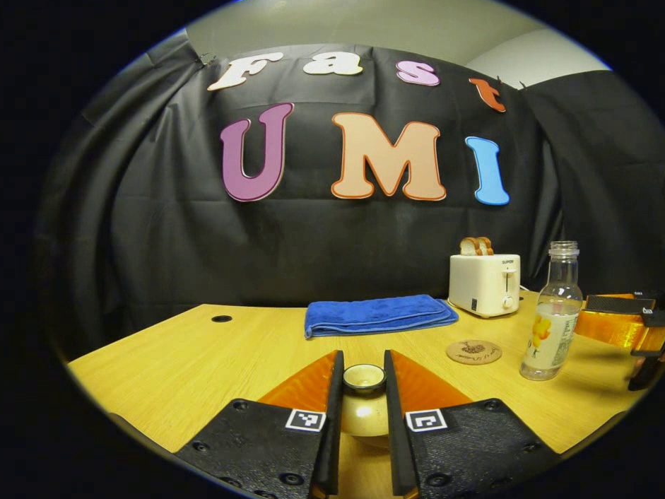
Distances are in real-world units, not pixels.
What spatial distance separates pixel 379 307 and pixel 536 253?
1.877 ft

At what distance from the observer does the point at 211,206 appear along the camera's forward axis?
24.62 inches

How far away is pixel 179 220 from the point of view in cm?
59.9

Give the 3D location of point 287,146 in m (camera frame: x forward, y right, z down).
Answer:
(0.609, -0.145, -0.349)

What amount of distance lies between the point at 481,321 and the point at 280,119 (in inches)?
30.31

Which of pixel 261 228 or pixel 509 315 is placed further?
pixel 261 228

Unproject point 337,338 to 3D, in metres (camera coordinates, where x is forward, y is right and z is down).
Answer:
(0.417, 0.006, 0.201)

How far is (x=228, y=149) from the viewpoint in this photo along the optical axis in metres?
0.603

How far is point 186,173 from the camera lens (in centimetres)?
59.2

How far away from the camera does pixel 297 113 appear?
606mm

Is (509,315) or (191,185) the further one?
(191,185)

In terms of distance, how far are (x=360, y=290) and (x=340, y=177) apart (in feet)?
1.218

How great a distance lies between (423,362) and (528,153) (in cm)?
84.3

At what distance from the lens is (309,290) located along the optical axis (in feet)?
2.116

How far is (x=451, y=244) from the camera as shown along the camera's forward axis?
2.041ft

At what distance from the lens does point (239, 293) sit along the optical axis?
0.653 metres

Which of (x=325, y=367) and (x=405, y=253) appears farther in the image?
(x=405, y=253)
